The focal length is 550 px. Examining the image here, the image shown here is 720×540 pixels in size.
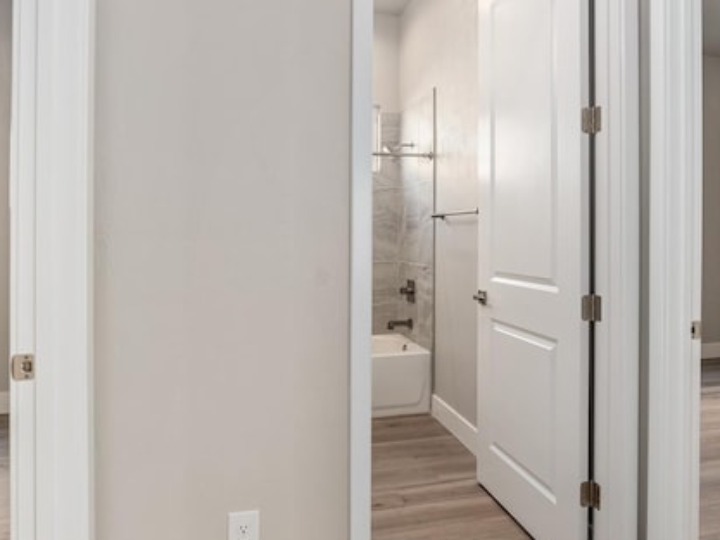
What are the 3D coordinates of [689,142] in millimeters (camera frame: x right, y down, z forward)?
(940, -364, 1507)

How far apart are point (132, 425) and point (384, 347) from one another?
280cm

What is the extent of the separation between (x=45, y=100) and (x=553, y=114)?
1573 millimetres

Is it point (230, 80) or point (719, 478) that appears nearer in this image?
point (230, 80)

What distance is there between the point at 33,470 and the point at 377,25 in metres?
4.03

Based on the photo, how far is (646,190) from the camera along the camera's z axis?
1.66m

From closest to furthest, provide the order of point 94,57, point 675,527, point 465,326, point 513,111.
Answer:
point 94,57, point 675,527, point 513,111, point 465,326

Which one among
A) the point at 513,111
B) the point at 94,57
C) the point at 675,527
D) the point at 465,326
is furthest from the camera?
the point at 465,326

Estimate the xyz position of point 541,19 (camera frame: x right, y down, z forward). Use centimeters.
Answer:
(69, -95, 201)

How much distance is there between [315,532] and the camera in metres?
1.50

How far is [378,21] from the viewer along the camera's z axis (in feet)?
14.3

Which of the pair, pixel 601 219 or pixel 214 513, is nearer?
pixel 214 513

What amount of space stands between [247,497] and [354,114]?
1.03 metres

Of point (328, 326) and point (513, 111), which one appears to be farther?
point (513, 111)

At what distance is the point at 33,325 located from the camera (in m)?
1.29

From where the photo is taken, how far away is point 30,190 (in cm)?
126

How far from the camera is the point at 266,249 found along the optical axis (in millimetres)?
1440

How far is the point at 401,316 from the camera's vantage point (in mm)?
4300

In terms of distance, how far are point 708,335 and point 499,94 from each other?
395 cm

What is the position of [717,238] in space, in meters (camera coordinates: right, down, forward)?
(3.30, -0.29, 4.91)

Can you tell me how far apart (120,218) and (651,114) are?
4.94 feet

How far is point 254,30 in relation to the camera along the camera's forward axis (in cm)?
140

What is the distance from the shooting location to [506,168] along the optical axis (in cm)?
231
